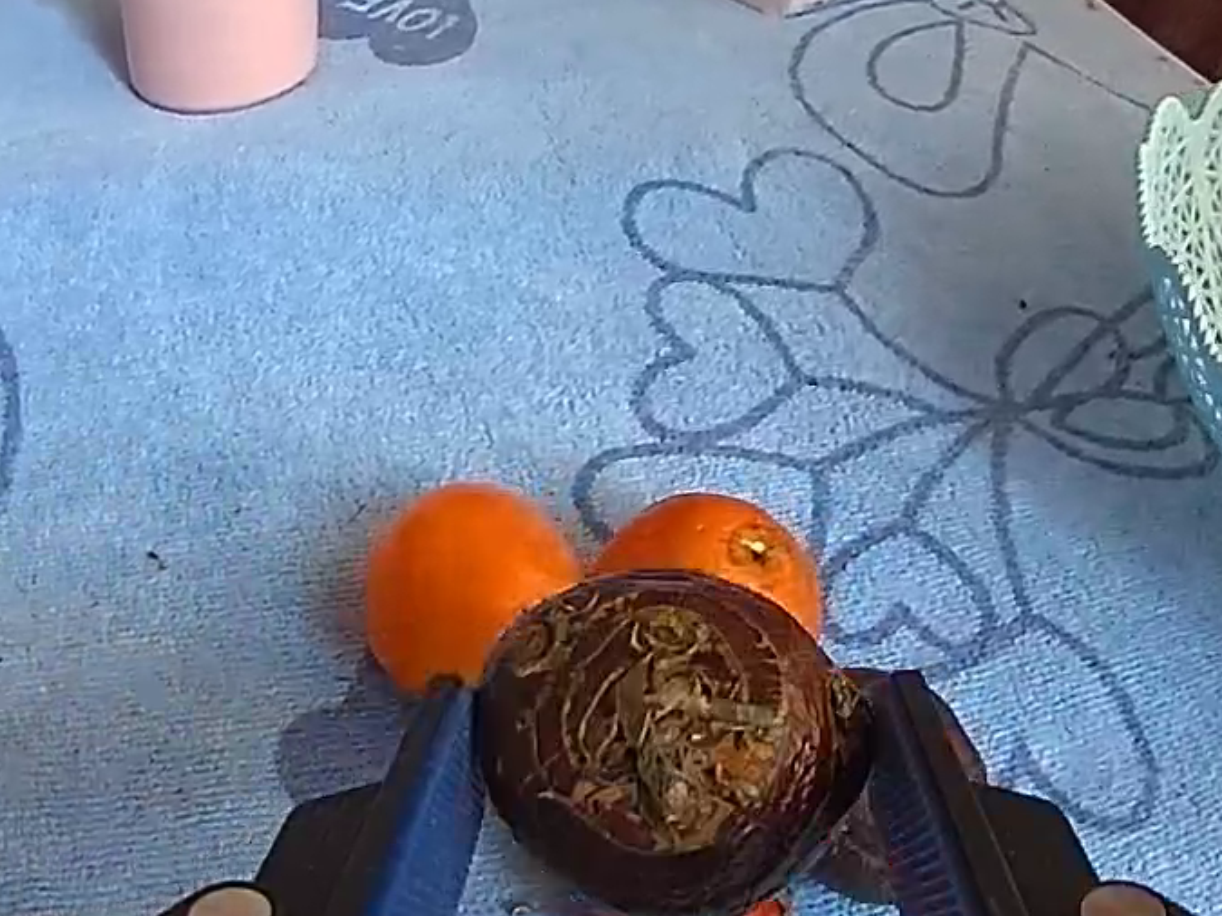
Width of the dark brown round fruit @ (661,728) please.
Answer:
Close to 3.9 centimetres.
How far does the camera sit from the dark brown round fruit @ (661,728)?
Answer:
That's 10.7 centimetres.
